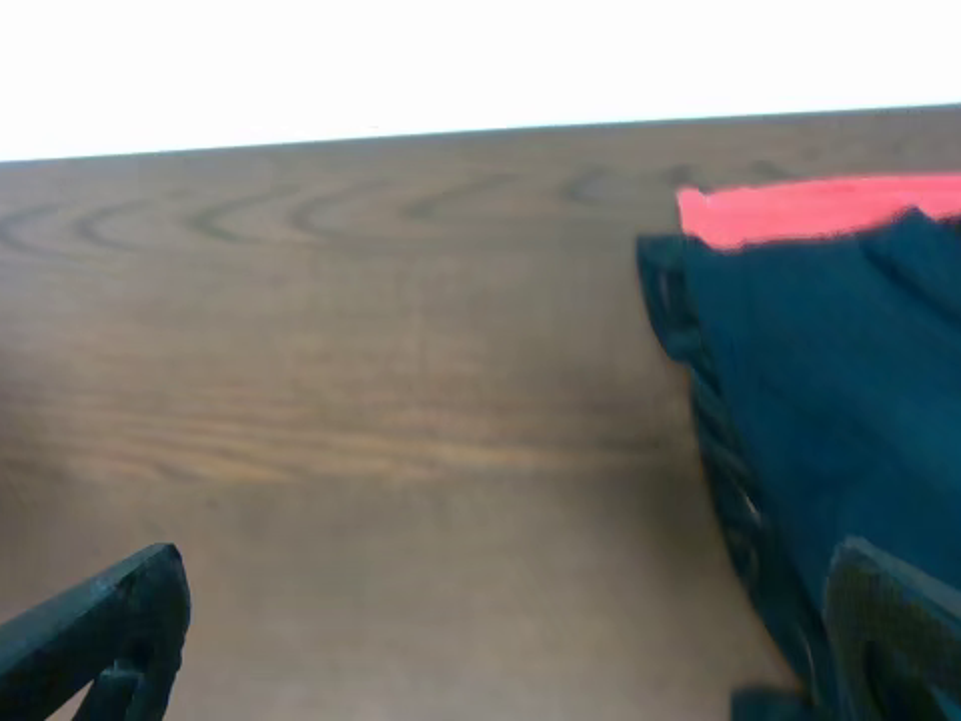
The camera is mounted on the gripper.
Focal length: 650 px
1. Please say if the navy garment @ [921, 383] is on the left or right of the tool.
My answer: right.
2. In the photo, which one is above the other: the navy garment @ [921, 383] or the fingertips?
The navy garment @ [921, 383] appears above the fingertips in the photo.
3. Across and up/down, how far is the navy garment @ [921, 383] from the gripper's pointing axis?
Move 10.4 in to the right and 4.5 in down.
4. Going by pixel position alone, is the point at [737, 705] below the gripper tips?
Yes.
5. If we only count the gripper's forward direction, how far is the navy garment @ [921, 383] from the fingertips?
The navy garment @ [921, 383]: 11.6 in.
